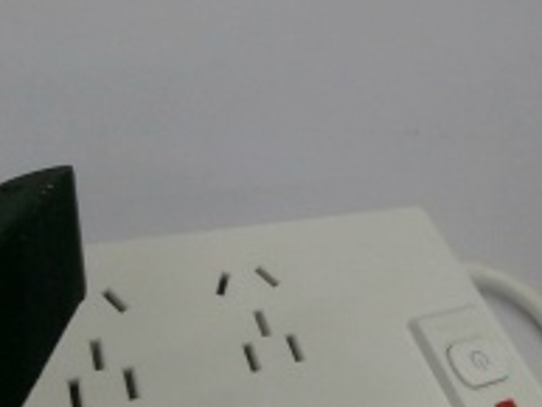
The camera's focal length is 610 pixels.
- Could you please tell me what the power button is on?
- The power button is on the white power strip.
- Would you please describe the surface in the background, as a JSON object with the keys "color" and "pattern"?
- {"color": "pale grey", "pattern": "plain"}
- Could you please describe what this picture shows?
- A white power strip with several socket slots and a switch lies on a plain, pale grey surface, with a cable at the right and a dark object at the left edge.
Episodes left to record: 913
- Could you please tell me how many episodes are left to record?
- 913 episodes
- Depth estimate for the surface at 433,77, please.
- It's roughly 33.5 centimetres from the lens.
